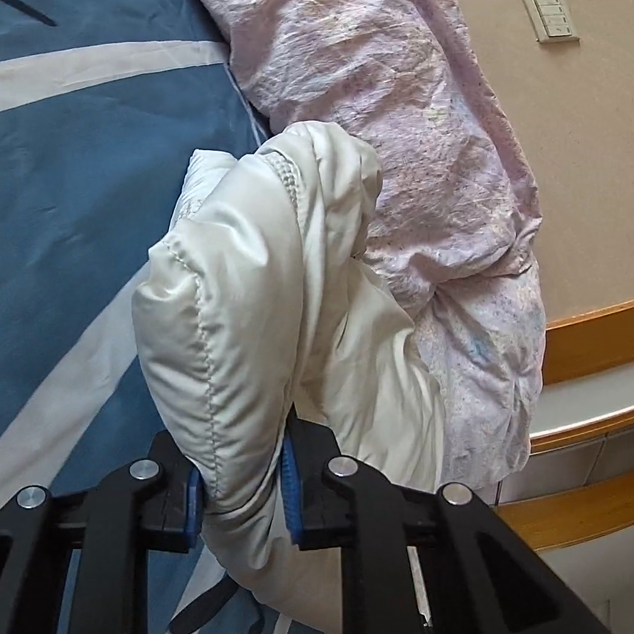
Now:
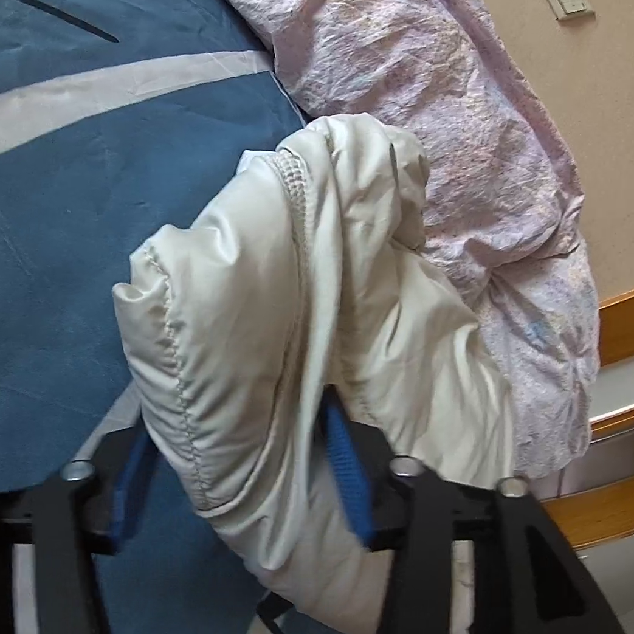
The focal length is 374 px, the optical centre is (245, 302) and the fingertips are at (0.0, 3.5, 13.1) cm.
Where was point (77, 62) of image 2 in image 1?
[5, 48]
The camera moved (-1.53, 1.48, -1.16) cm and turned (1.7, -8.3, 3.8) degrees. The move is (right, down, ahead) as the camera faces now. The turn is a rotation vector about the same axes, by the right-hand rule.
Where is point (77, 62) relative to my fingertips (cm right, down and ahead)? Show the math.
Same point in image 1: (5, 48)
Lens distortion: too large to triangulate
Depth by eye ≈ 14.8 cm
Right of the camera ≈ -8.6 cm
Down from the camera ≈ -12.3 cm
From the fingertips = (right, down, depth) - fingertips = (-8.6, -12.3, 14.8) - (0.0, 3.5, 13.1) = (-8.6, -15.8, 1.7) cm
Between the fingers? no
